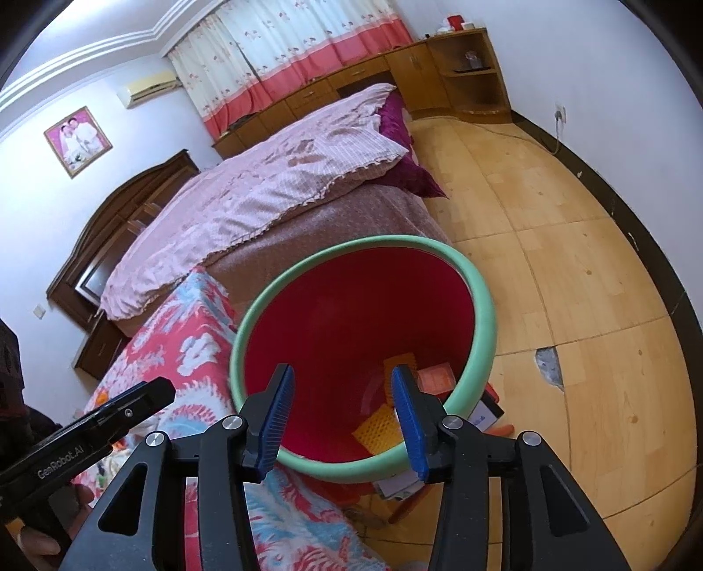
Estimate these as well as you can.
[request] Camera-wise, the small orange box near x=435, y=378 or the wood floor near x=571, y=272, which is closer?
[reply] The small orange box
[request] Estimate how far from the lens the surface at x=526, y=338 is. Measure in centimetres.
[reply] 62.8 centimetres
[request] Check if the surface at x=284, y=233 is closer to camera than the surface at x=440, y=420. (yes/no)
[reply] No
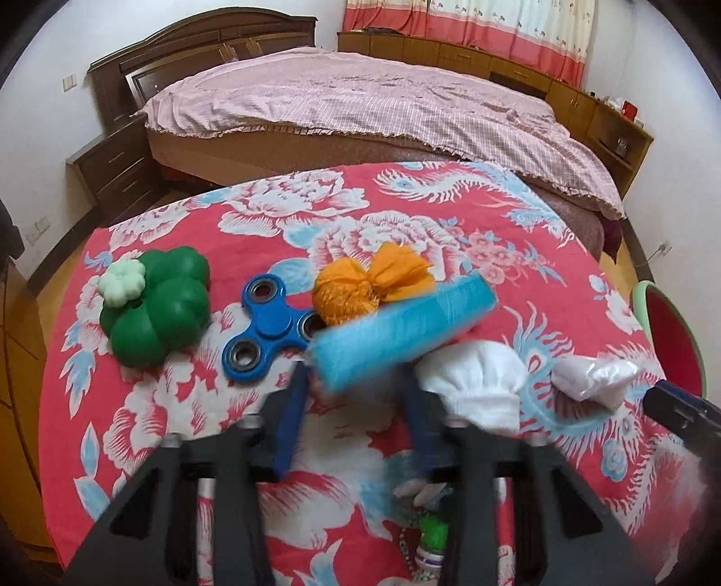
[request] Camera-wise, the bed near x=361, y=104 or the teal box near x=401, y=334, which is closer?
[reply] The teal box
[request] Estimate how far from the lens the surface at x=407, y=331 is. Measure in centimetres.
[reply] 10.8 centimetres
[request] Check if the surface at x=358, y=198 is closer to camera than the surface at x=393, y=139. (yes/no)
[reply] Yes
